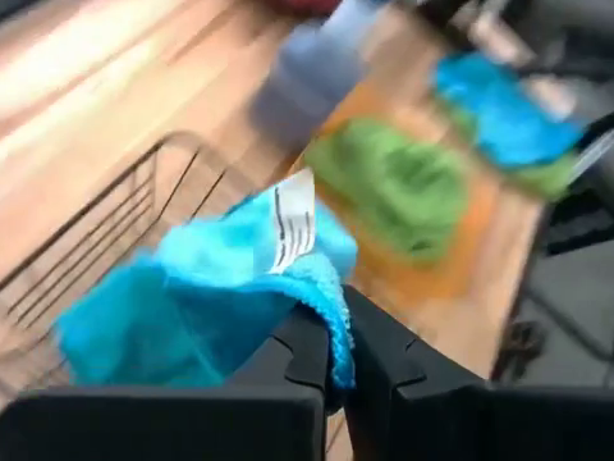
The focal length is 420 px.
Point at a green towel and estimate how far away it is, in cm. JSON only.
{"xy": [394, 174], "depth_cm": 49.9}
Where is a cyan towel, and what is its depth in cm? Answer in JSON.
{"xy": [522, 140], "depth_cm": 72.8}
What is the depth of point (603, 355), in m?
2.05
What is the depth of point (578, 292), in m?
2.11
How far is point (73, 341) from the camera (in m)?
0.33
